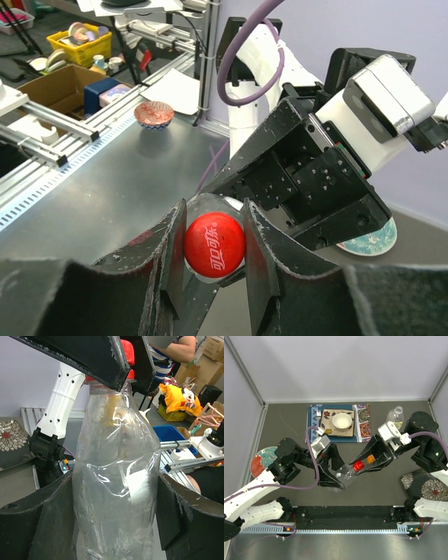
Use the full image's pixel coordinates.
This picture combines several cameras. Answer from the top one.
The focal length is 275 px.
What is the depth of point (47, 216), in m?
0.620
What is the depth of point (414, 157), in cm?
71.3
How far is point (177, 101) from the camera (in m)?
0.957
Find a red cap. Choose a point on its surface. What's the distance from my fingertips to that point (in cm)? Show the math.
Where the fingertips would meet: pixel (217, 207), depth ≈ 14.9 cm
Red cap: pixel (214, 243), depth ≈ 8.9 cm
Forward = object depth - fingertip depth = 8.9 - 14.9 = -6.0 cm
Right of the fingertips ≈ 0.1 cm
Down from the fingertips ≈ 0.4 cm
Total distance = √(forward² + right² + down²) = √((-6.0)² + 0.1² + 0.4²) = 6.0 cm
